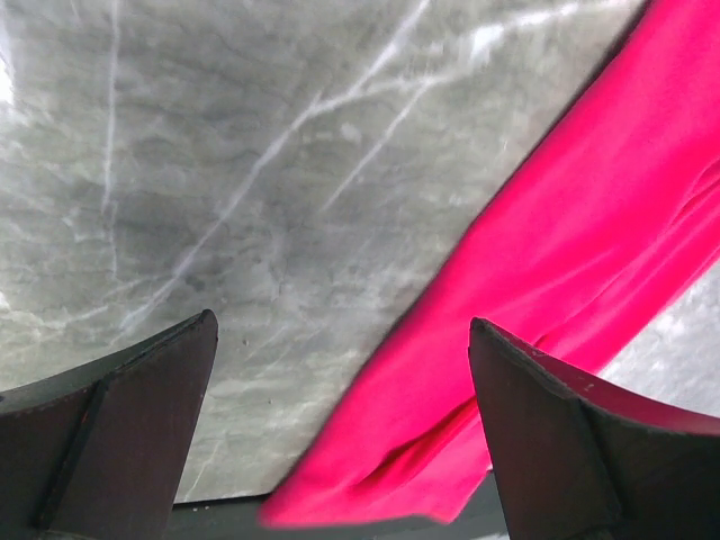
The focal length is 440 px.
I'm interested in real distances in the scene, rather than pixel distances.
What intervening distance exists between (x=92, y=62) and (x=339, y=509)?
10.64 inches

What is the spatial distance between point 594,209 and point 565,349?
0.319ft

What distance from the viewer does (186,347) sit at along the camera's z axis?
12.5 cm

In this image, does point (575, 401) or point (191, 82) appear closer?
point (575, 401)

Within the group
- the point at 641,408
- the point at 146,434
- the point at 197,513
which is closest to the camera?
the point at 641,408

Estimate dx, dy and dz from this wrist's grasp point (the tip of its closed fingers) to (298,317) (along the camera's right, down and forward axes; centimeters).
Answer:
(-2.0, 0.2, 4.5)

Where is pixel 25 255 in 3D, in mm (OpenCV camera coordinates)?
(-104, -5, 136)

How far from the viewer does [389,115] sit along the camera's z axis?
0.511 feet

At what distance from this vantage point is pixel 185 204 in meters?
0.15

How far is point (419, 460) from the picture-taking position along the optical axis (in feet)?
0.87

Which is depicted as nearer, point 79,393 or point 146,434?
point 79,393

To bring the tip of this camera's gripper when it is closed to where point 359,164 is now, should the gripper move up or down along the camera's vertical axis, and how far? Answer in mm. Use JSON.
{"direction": "up", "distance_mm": 57}

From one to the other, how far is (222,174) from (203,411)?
117 mm

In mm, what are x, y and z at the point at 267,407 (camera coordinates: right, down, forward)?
(-46, 68, 221)

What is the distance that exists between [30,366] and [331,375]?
0.13m

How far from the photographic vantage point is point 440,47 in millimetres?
149

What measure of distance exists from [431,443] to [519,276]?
11.9cm

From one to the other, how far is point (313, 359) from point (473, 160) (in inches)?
4.59

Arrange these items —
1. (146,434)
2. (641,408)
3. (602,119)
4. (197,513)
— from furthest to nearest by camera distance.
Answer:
(197,513) > (602,119) > (146,434) > (641,408)

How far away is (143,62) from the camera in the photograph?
0.391 feet

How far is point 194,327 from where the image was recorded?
131 millimetres

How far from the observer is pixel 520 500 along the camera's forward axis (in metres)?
0.10

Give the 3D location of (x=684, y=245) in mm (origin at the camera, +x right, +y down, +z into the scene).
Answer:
(193, -16, 258)

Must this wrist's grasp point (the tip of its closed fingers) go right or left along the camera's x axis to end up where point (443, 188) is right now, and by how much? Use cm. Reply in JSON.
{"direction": "right", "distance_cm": 4.2}

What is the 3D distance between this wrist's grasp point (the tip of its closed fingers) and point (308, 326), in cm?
5.4

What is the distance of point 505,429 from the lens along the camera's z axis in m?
0.11

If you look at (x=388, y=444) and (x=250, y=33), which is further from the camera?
(x=388, y=444)
